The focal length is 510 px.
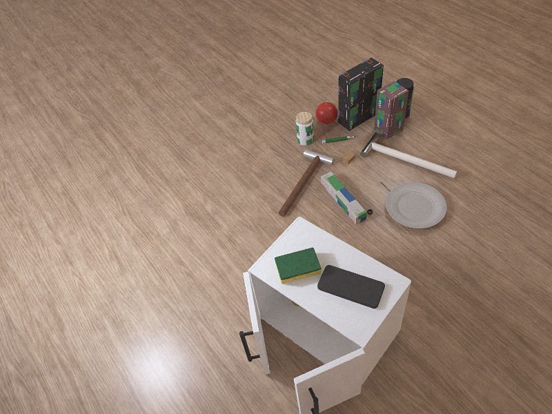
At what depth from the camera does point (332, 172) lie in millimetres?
1769

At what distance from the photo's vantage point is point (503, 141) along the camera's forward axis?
1.79 meters

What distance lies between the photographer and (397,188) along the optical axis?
168.1 cm

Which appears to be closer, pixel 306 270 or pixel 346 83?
pixel 306 270

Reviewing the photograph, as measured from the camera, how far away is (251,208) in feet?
5.58

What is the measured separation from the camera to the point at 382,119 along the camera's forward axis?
1.81m

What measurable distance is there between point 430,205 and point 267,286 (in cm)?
62.4

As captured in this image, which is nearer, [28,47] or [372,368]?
[372,368]

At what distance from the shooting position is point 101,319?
148.8cm

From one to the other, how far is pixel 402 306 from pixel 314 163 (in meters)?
0.68

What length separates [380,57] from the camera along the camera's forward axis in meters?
2.16

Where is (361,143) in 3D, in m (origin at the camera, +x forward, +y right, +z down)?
(1.846, 0.311, -0.230)

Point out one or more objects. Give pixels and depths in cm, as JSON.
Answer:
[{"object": "block", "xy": [348, 157], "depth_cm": 178.2}, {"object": "box", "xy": [359, 93], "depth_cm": 178.8}, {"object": "hammer", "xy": [305, 178], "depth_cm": 173.2}]

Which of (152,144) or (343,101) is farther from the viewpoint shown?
(152,144)

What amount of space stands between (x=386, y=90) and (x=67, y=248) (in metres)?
1.20

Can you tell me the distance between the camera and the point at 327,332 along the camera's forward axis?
1.39 meters

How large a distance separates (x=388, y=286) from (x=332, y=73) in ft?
3.92

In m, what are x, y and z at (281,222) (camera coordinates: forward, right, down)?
(1.652, 0.019, 0.051)
